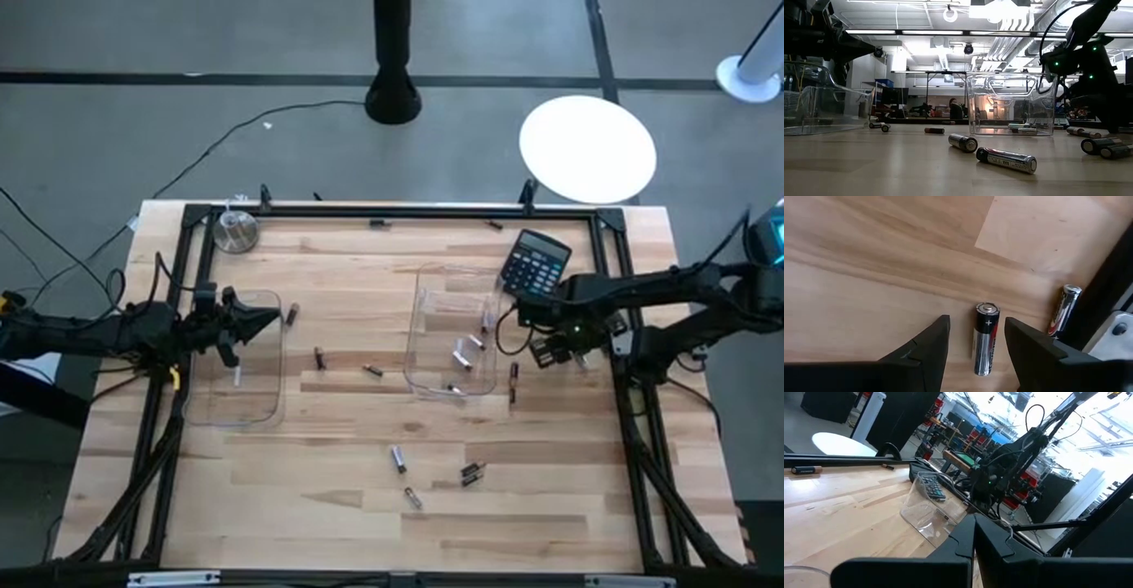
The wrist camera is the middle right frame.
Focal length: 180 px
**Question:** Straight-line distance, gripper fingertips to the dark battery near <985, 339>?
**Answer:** 1.0 centimetres

